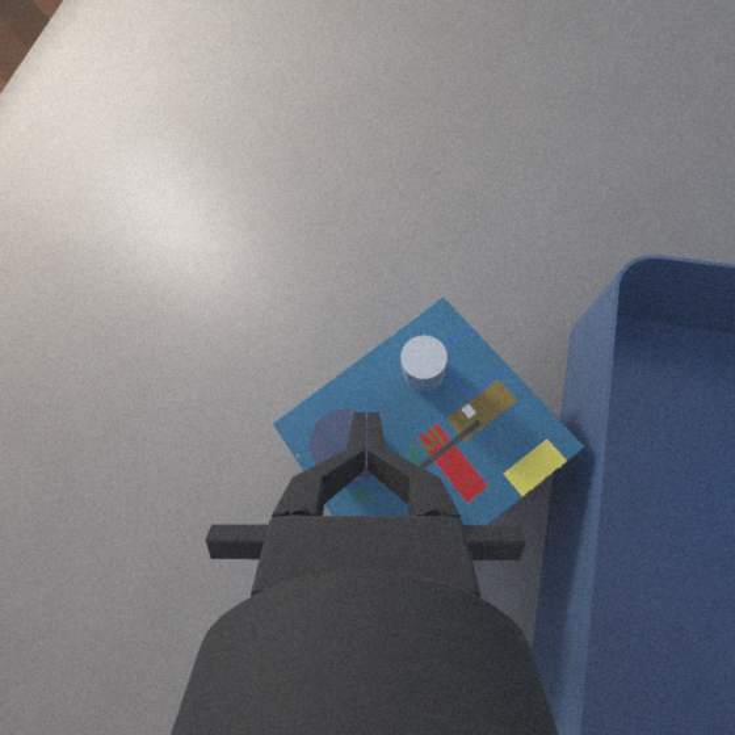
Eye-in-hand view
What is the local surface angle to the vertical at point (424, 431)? 90 deg
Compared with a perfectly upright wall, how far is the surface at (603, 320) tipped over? 0 deg
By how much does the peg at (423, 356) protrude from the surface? 24 mm
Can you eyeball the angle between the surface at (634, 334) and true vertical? 90 deg
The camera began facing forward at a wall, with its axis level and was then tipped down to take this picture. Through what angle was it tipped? 71 deg
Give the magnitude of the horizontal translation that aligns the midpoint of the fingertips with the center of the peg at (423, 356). 42 mm
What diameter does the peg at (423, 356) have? 22 mm
